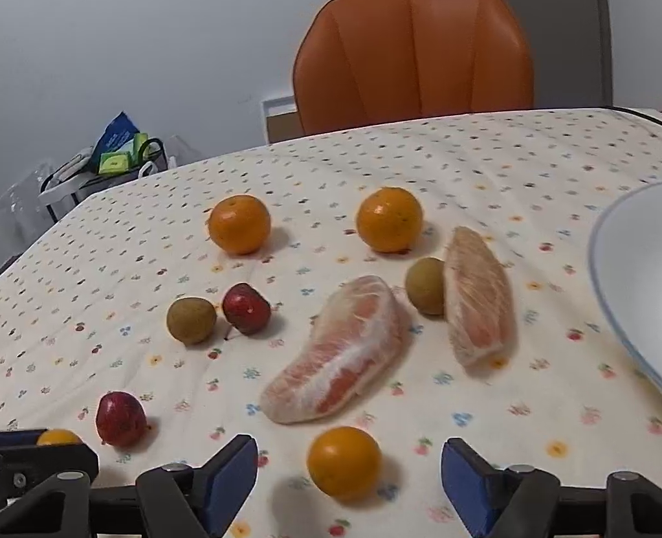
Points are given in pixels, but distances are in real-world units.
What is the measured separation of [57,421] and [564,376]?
25.4 centimetres

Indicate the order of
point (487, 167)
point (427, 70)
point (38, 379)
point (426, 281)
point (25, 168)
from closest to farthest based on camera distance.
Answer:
point (426, 281)
point (38, 379)
point (487, 167)
point (427, 70)
point (25, 168)

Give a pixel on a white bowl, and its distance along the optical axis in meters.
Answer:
[659, 266], 0.200 meters

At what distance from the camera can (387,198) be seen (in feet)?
0.911

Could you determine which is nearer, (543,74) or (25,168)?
(543,74)

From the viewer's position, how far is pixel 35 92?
1.941 m

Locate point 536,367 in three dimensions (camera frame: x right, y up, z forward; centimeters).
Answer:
(8.6, -4.0, 18.6)

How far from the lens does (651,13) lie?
3.634 ft

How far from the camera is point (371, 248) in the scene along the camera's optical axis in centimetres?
29.8

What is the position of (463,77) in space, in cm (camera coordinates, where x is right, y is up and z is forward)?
(25.9, 39.3, 89.6)

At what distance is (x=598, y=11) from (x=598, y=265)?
1.875 metres

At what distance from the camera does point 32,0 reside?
1.678m

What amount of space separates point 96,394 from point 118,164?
1908mm

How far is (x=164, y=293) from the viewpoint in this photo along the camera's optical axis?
313 mm

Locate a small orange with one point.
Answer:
[345,461]

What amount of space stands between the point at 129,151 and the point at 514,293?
202.0 cm

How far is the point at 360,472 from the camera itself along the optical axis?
0.493 ft

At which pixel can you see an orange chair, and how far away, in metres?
[416, 59], 0.935 metres

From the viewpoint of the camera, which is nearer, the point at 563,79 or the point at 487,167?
the point at 487,167

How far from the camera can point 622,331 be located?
0.141 metres
